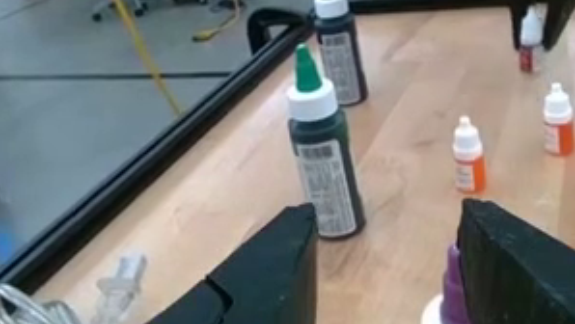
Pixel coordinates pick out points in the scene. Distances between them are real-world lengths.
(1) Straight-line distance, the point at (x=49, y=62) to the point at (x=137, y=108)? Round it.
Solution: approx 1.3 metres
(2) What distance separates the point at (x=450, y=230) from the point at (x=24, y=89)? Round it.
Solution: Just about 3.5 metres.
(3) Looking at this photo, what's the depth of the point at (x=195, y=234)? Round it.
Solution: It's about 0.4 metres away.
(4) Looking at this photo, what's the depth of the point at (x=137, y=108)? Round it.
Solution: Approximately 2.9 metres.
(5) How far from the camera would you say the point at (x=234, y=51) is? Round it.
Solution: Around 3.2 metres.
